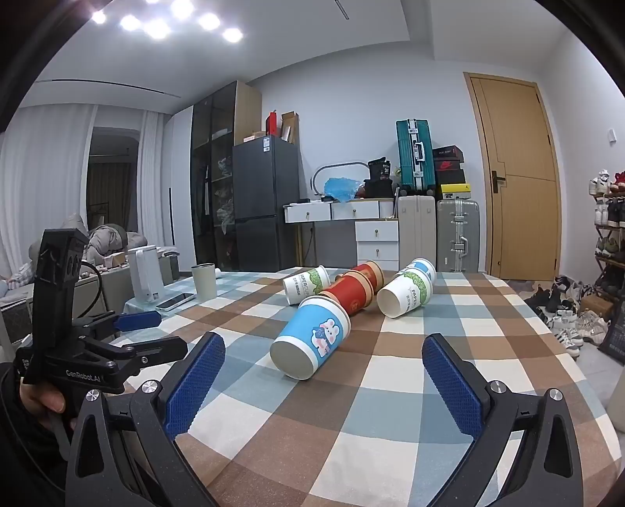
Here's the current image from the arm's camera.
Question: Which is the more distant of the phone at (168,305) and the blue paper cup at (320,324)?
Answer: phone

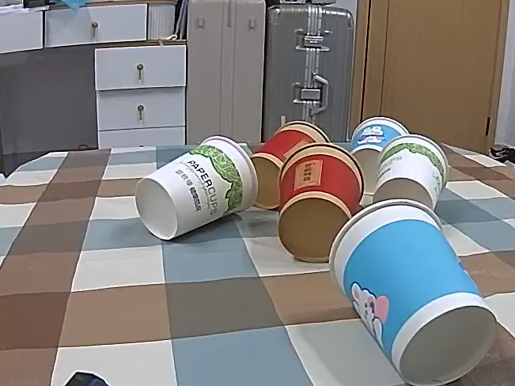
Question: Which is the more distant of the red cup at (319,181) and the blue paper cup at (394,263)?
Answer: red cup

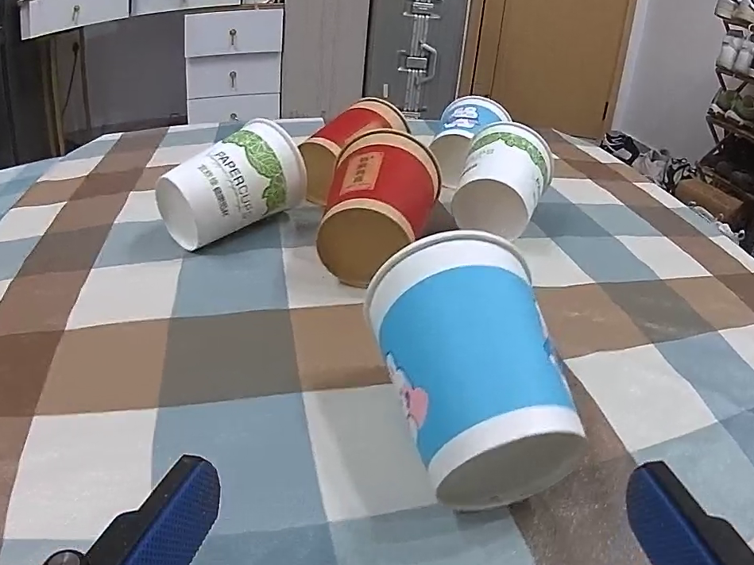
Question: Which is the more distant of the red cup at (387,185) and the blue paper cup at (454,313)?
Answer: red cup

